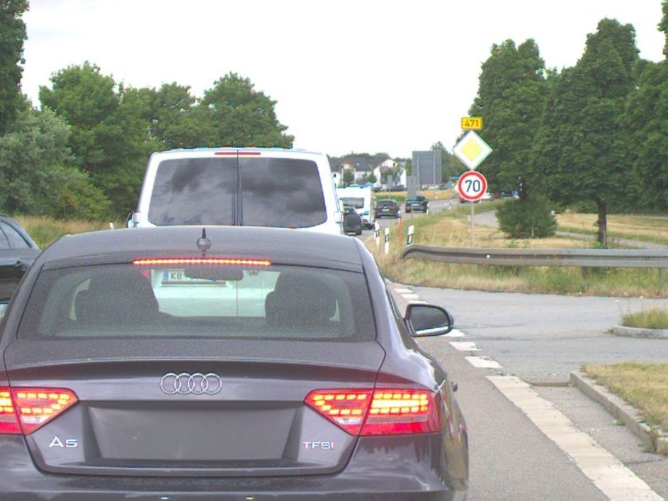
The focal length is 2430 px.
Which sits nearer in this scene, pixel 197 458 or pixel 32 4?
pixel 197 458

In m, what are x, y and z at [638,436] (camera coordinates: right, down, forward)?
(1.91, 1.16, 15.27)

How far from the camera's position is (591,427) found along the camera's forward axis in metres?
16.2

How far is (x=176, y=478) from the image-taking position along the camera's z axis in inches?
292

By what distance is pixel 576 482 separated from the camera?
13079mm

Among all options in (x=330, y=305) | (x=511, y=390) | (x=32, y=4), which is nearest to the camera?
(x=330, y=305)

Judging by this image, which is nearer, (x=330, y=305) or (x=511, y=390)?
(x=330, y=305)

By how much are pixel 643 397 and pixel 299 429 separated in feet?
33.0

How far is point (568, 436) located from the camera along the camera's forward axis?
51.2 ft

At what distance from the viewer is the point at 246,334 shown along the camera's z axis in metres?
7.47

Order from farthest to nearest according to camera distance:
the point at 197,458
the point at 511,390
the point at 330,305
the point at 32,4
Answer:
1. the point at 32,4
2. the point at 511,390
3. the point at 330,305
4. the point at 197,458

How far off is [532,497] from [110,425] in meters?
5.30

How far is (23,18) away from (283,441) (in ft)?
226

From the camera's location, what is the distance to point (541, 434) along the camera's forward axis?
15541 millimetres

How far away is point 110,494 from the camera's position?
7399mm

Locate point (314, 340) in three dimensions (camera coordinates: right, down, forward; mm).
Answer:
(-65, 290, 7890)

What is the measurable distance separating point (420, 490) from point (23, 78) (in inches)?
2693

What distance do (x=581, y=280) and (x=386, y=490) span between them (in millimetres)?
34237

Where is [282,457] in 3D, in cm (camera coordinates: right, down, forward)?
(-15, 63, 741)

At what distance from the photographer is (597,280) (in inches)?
1632

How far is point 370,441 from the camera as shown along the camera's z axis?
7419 millimetres

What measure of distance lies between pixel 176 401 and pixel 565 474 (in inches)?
251
